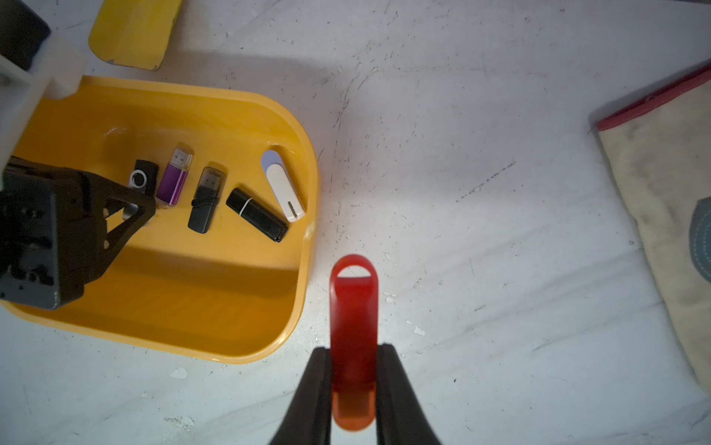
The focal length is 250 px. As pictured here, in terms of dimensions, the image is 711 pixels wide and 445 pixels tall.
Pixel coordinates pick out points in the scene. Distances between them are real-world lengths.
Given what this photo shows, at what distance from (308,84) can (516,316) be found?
256 mm

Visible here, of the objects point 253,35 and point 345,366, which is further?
point 253,35

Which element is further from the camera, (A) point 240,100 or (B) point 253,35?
(B) point 253,35

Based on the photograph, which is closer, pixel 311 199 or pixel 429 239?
pixel 311 199

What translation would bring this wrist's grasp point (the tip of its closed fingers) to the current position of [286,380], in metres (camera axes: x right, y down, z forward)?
(-0.061, 0.090, 0.138)

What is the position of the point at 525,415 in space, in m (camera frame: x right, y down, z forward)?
(0.149, 0.157, 0.213)

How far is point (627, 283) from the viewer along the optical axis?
19.9 cm

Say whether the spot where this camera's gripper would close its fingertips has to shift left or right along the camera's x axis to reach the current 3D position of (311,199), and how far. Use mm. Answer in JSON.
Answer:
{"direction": "left", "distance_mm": 25}

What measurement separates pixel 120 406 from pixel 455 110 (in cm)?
41.7

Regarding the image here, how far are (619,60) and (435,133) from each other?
14.6 cm

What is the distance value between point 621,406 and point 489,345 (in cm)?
11.4

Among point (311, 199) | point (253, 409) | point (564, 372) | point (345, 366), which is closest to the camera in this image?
point (345, 366)

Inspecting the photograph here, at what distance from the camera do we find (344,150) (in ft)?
0.71

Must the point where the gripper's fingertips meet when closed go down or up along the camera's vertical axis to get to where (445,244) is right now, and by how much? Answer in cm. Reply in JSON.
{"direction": "up", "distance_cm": 3.0}

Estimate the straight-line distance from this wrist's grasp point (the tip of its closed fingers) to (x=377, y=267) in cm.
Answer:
12.6

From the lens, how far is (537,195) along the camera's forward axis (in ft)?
0.67

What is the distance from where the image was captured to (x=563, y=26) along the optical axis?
0.19 metres

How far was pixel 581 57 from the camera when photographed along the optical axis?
0.637 ft

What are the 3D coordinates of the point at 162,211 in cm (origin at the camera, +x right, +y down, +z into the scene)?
(-17.9, -0.7, 23.5)

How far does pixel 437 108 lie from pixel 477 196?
7.6 cm

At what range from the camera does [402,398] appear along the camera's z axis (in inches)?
2.63

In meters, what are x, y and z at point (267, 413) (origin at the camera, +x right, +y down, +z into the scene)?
(-0.080, 0.172, 0.237)

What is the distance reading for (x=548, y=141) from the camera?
200mm

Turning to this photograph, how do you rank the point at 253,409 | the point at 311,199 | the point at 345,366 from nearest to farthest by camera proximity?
the point at 345,366 → the point at 311,199 → the point at 253,409

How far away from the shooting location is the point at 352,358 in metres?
0.08

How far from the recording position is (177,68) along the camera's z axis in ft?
0.75

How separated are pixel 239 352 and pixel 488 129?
0.24m
